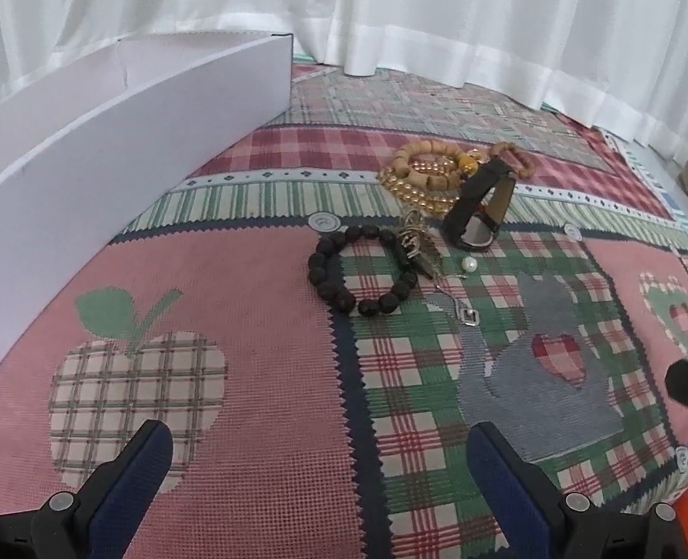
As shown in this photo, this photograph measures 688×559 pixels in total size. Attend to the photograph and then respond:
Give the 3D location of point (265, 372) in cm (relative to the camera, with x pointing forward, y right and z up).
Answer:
(17.9, -4.1, -4.8)

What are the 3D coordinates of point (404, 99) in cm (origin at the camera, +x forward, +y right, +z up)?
(47.1, 8.9, 26.1)

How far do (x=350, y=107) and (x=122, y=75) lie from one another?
0.365m

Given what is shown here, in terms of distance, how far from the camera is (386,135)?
378mm

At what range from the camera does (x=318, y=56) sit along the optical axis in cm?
54.7

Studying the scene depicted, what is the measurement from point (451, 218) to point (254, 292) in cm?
14.9

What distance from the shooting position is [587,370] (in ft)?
0.667

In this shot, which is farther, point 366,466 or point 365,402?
point 365,402

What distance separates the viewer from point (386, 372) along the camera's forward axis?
0.188 metres

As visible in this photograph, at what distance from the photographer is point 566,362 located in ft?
0.676

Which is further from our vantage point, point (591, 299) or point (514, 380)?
point (591, 299)

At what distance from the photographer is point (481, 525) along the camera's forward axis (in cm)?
13.0

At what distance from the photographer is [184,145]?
0.891ft

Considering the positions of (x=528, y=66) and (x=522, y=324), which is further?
(x=528, y=66)

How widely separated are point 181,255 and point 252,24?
1.802 ft

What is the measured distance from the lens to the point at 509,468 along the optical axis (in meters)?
0.077

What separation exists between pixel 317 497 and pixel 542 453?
124 millimetres

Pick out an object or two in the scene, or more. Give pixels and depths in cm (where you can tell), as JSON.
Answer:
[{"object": "thin chain", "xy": [461, 310]}, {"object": "curtain", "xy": [438, 11]}, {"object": "tan beads", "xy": [423, 175], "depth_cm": 29.7}, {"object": "watch", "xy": [479, 210]}, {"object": "white box", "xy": [45, 216], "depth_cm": 16.8}, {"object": "pearl", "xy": [468, 266], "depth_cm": 24.5}]
